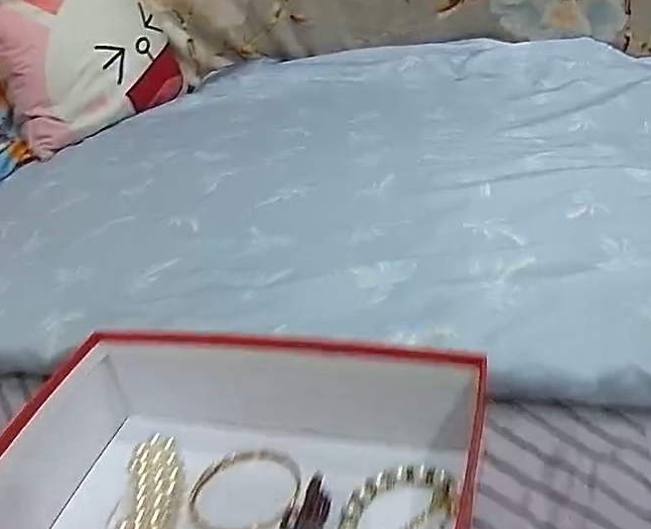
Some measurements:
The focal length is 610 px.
closer to camera (the spot at (212, 294) vs the spot at (33, 242)):
the spot at (212, 294)
closer to camera (the spot at (288, 443) vs the spot at (135, 198)):
the spot at (288, 443)
closer to camera (the spot at (205, 143) vs the spot at (179, 381)):
the spot at (179, 381)
the spot at (426, 278) camera range:
397 mm
Distance (the spot at (288, 443), the spot at (135, 198)):
385 mm
